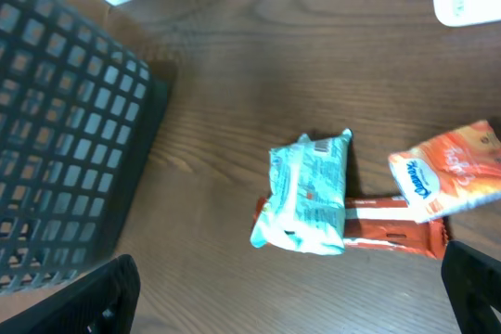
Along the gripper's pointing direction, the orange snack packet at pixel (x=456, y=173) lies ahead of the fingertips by 11.6 cm.
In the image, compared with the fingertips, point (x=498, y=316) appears lower.
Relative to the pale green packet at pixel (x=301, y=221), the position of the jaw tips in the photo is lower.
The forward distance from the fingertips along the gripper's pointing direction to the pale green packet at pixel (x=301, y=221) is 12.4 cm.
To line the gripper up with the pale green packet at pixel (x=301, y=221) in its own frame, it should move 1.3 cm to the right and 6.6 cm down.
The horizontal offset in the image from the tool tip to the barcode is 3.4 cm to the right.
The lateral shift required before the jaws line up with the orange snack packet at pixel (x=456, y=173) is 11.9 cm to the right.
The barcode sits 27.9 cm from the camera.
